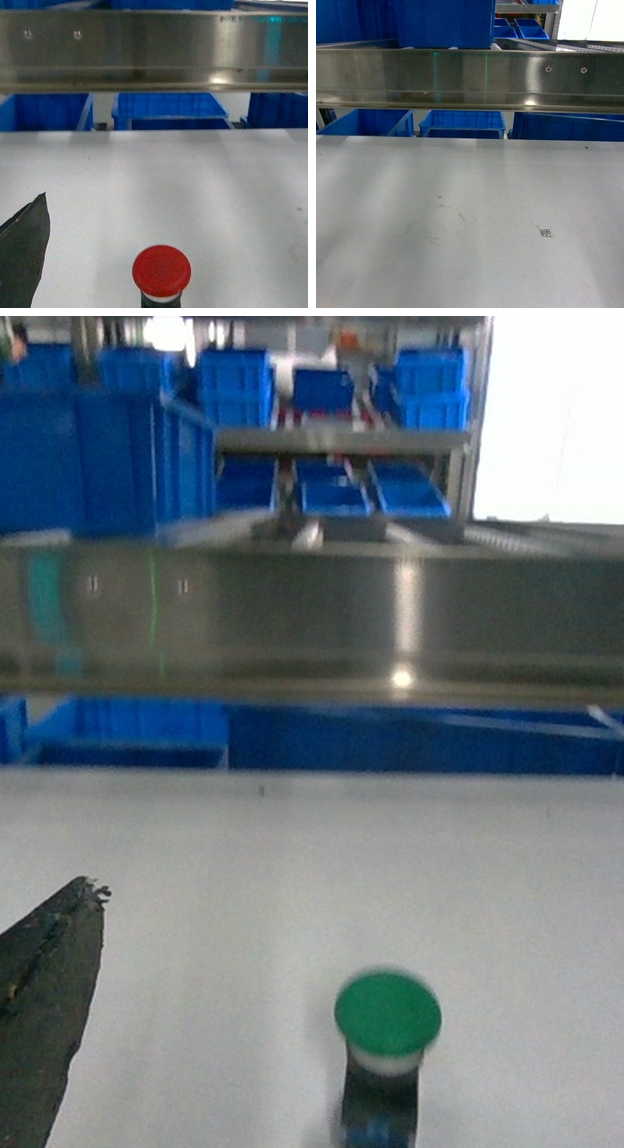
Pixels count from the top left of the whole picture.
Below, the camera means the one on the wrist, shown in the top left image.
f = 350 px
* **end-effector offset to the red button @ (161, 276):** 6 mm left / 121 mm down / 72 mm forward
